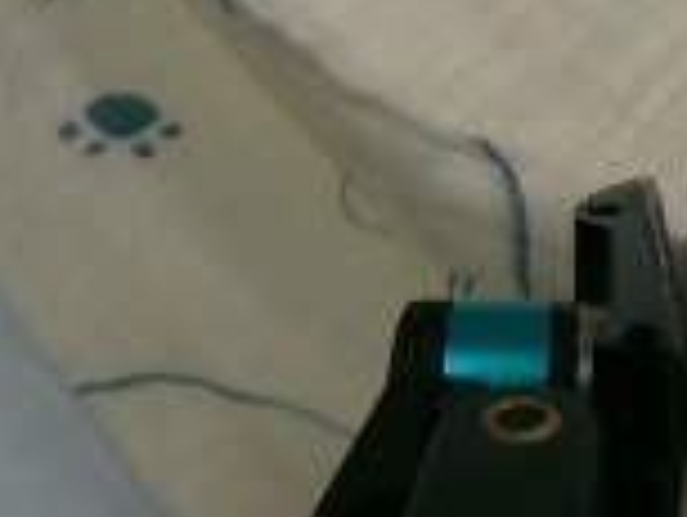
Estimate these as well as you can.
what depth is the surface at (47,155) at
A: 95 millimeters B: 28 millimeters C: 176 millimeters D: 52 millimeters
C
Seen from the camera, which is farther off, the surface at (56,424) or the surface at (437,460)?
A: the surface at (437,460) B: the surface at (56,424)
B
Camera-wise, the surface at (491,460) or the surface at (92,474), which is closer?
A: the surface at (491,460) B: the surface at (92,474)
A
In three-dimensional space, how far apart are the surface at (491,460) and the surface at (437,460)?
3 millimeters
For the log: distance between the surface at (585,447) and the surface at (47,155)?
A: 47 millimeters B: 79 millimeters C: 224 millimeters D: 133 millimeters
D
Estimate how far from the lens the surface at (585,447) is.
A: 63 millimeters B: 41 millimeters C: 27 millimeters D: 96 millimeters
A
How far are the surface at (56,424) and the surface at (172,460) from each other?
18 millimeters
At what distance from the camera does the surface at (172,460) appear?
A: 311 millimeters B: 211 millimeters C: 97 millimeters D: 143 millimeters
D
